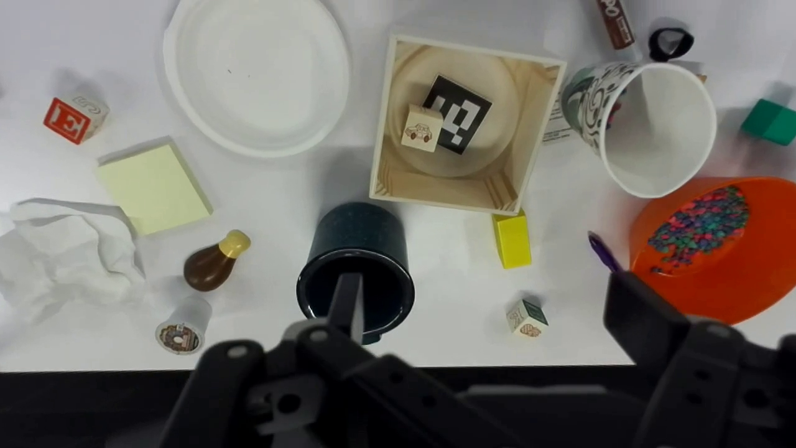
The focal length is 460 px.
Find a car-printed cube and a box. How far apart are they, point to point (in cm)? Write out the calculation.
Car-printed cube: at (423, 128), depth ≈ 38.2 cm
Box: at (429, 182), depth ≈ 42.3 cm
Difference across the image ≈ 4.2 cm
Depth difference = 42.3 − 38.2 = 4.1 cm
Total distance = √(difference across the image² + depth difference²) = √(4.2² + 4.1²) = 5.9 cm
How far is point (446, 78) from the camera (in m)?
0.389
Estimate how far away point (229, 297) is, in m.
0.516
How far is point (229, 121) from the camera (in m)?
0.408
